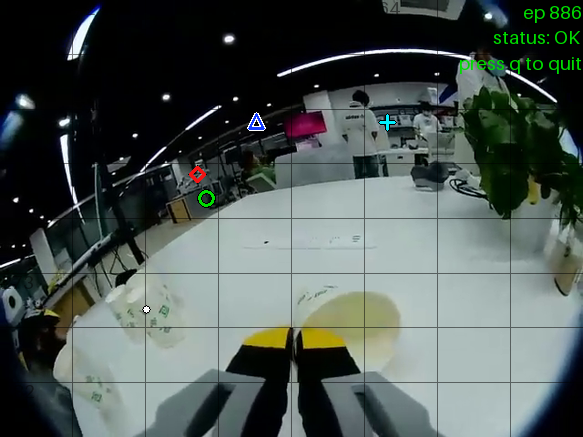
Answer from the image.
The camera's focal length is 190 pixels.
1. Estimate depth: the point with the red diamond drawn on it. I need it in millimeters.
4888mm
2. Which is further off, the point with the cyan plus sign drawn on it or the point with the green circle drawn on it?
the point with the green circle drawn on it
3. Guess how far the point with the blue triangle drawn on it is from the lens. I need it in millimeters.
4908mm
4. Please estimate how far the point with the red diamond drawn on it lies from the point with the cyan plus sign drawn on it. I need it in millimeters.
5237mm
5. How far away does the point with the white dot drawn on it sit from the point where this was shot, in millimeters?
185mm
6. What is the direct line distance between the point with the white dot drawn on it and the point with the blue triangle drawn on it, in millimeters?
5906mm
